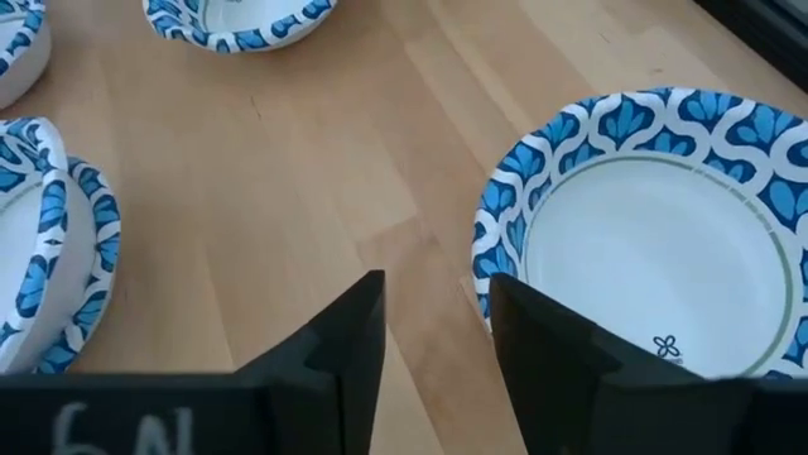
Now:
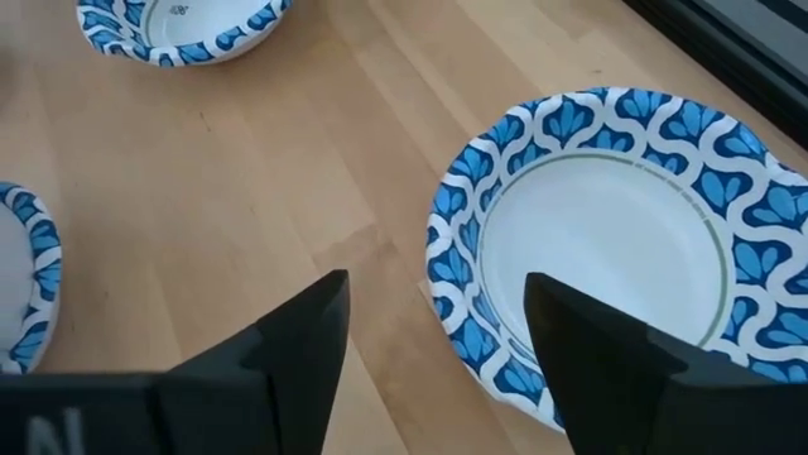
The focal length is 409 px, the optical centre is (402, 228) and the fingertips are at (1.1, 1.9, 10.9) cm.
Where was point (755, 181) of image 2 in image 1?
out of view
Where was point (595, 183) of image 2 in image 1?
[651, 188]
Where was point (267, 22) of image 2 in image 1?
[321, 10]
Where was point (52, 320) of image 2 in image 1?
[109, 290]
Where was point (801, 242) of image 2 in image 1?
out of view
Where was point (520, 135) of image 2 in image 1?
[575, 134]
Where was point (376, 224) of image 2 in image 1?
[420, 217]
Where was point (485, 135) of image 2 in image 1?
[538, 133]
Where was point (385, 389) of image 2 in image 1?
[421, 382]
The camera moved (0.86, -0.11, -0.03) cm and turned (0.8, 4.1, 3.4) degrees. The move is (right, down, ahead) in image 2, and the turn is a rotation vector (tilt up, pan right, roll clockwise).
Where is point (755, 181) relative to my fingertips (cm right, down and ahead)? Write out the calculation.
Same point in image 1: out of view, so can't triangulate
Depth ≈ 20.3 cm
Right of the camera ≈ 17.8 cm
Down from the camera ≈ -2.4 cm
From the fingertips = (right, down, depth) - fingertips = (17.8, -2.4, 20.3) - (1.1, 1.9, 10.9) = (16.7, -4.3, 9.4) cm
Is that point where the fingertips would close? no
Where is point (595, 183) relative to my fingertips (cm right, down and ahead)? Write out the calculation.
Same point in image 1: (651, 188)
Lens distortion: small
Corrected for the turn = (651, 188) rotated by (-0.8, -4.1, -3.4) degrees = (610, 182)
Parallax in x = 610 - 595 = 15 px
Pixels from centre = 610 - 402 = 208 px
Depth = (focal length · move right - pixels from centre · move ahead) / parallax = (409 · 0.86 - 208 · (-0.03)) / 15 = (351.74 - (-6.24)) / 15 = 357.98 / 15 = 23.9 cm
Right of the camera = (x - centre x) · depth / focal length = (595 - 402) · 23.9 / 409 = 11.3 cm
Down from the camera = (y - centre y) · depth / focal length = (183 - 228) · 23.9 / 409 = -2.6 cm
From the fingertips = (right, down, depth) - fingertips = (11.3, -2.6, 23.9) - (1.1, 1.9, 10.9) = (10.2, -4.5, 13.0) cm
Is that point where the fingertips would close? no
